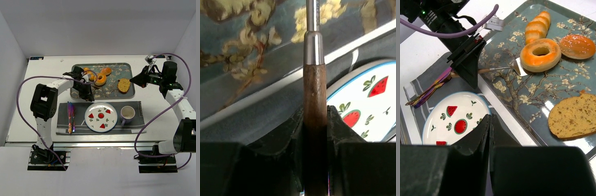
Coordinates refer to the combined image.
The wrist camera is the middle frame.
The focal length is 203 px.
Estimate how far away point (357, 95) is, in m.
0.223
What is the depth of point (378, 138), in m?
0.328
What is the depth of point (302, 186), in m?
0.101
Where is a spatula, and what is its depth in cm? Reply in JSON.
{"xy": [314, 90], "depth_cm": 10.1}
